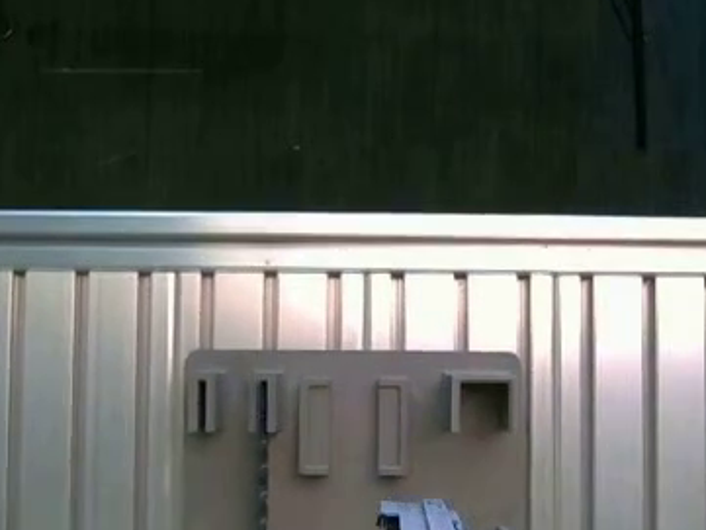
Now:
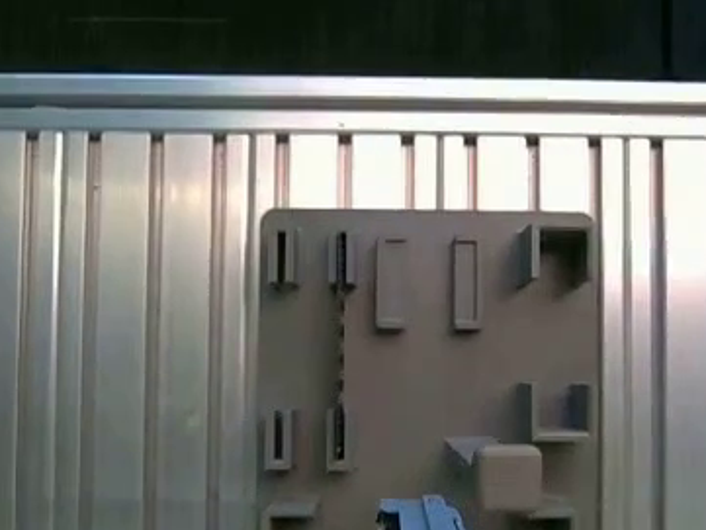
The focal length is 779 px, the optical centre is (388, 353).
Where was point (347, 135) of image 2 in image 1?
[273, 273]
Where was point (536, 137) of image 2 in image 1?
[464, 274]
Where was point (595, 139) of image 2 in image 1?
[524, 275]
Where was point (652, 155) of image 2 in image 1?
[582, 290]
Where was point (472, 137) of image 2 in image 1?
[399, 274]
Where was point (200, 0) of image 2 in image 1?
[172, 54]
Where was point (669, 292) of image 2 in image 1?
[599, 429]
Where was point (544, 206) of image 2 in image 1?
[472, 345]
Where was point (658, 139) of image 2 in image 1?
[587, 275]
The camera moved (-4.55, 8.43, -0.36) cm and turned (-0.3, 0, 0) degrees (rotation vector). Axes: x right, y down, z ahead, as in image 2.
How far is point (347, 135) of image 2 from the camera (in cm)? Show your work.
In image 1: (273, 273)
Lens distortion: small
Corrected for the turn = (273, 273) rotated by (0.3, 0, 0) degrees = (273, 269)
Shift in y = 269 - 135 = 134 px
Pixels from centre = 269 - 353 = -84 px
Depth = (focal length * move down - pixels from centre * move ahead) / shift = (779 * 8.43 - (-84) * (-0.36)) / 134 = (6566.97 - 30.24) / 134 = 6536.73 / 134 = 48.8 cm
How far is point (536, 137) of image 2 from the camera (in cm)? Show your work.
In image 1: (464, 274)
Lens distortion: small
Corrected for the turn = (464, 274) rotated by (0.3, 0, 0) degrees = (464, 270)
Shift in y = 270 - 137 = 133 px
Pixels from centre = 270 - 353 = -83 px
Depth = (focal length * move down - pixels from centre * move ahead) / shift = (779 * 8.43 - (-83) * (-0.36)) / 133 = (6566.97 - 29.88) / 133 = 6537.09 / 133 = 49.2 cm
